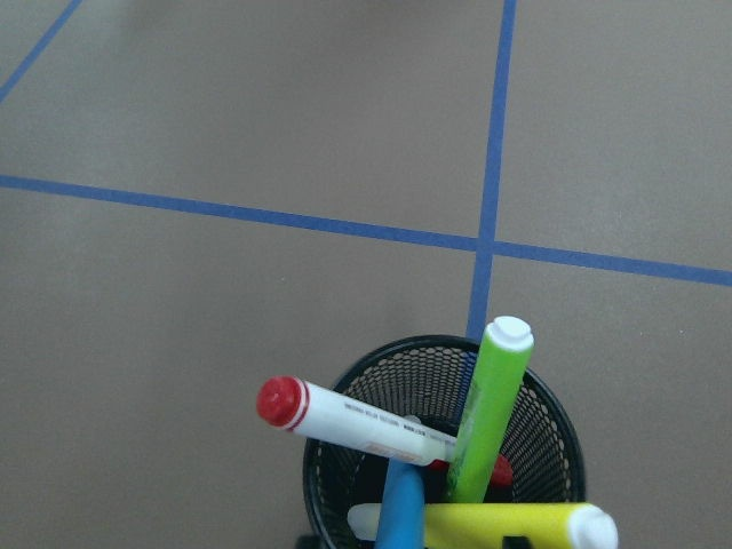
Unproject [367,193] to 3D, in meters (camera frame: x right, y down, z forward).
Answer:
(0.001, -0.052, 0.351)

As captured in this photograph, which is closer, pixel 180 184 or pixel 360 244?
pixel 360 244

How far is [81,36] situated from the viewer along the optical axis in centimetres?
46.2

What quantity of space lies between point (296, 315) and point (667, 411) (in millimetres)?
203

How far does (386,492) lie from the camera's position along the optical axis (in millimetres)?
193

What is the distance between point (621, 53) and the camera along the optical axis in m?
0.404

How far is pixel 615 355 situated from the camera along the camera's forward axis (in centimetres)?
28.4

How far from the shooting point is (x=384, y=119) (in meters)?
0.384

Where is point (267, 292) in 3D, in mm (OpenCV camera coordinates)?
(-60, 12, 318)

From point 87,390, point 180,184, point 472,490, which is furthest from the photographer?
point 180,184

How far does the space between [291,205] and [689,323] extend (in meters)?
0.246

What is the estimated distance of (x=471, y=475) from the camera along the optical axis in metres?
0.188

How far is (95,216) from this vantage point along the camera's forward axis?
14.02 inches

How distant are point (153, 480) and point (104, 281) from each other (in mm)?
130

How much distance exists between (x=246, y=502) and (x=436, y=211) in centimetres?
20.2

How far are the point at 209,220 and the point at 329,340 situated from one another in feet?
0.397

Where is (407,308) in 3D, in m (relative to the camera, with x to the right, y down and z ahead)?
(0.024, 0.021, 0.306)

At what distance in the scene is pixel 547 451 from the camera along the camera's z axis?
20.1cm

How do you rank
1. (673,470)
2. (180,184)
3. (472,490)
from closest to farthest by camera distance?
(472,490) < (673,470) < (180,184)

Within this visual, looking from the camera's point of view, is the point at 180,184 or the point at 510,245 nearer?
the point at 510,245

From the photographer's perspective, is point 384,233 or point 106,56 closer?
point 384,233

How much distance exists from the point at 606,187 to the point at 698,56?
0.154 metres

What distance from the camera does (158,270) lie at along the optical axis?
1.085 ft
